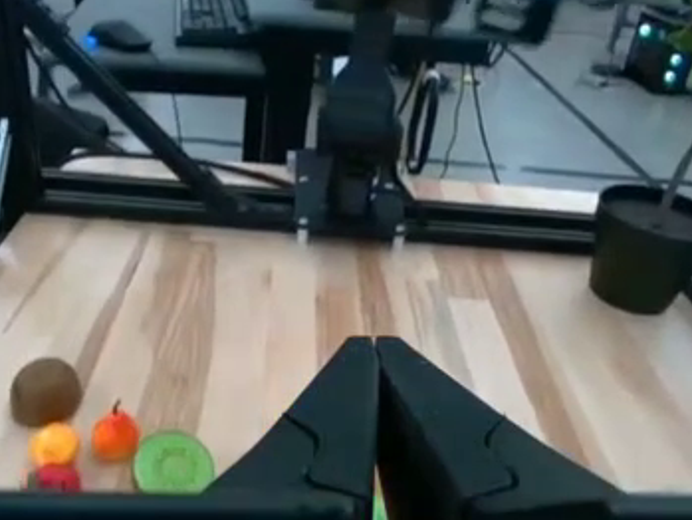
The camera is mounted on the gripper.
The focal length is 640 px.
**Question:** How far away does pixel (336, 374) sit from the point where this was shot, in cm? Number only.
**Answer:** 8.8

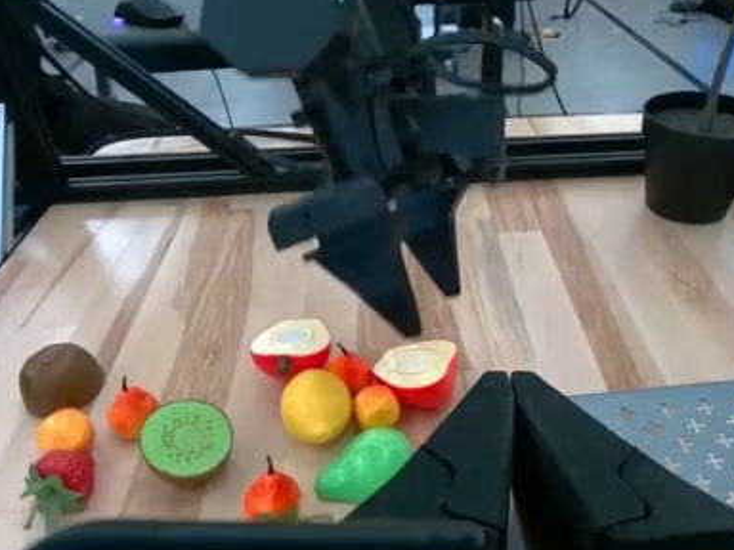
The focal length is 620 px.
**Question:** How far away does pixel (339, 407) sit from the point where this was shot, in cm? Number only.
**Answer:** 38.5

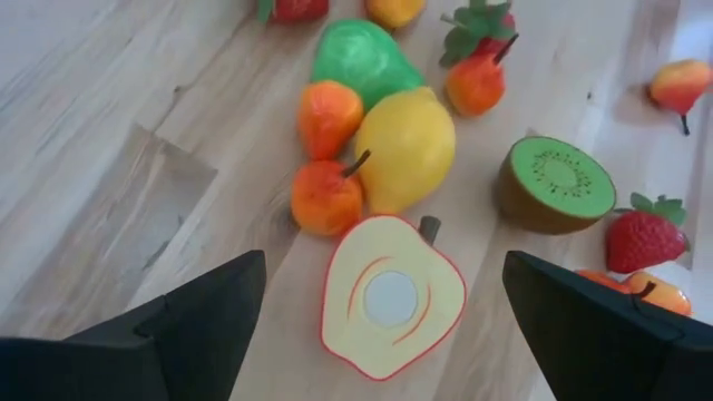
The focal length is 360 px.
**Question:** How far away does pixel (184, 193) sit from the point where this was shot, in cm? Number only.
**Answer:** 15.1

